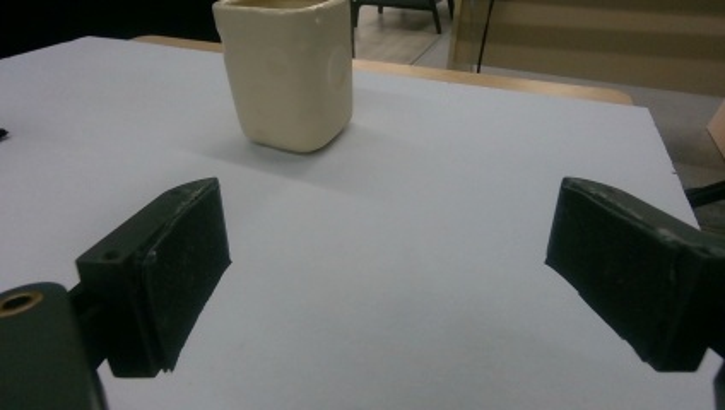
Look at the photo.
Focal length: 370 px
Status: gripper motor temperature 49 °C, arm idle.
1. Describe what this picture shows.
A cream cup stands on a white tabletop, seen between two dark gripper fingers, with a floor and some furniture legs in the background.
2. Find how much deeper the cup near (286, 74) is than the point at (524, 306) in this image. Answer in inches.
I'd say 3.0in.
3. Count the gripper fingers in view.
Two gripper fingers
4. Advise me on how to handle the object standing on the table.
Grip it gently by its sides and keep it upright, in case it is breakable or has something in it.
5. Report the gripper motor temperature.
49 °C
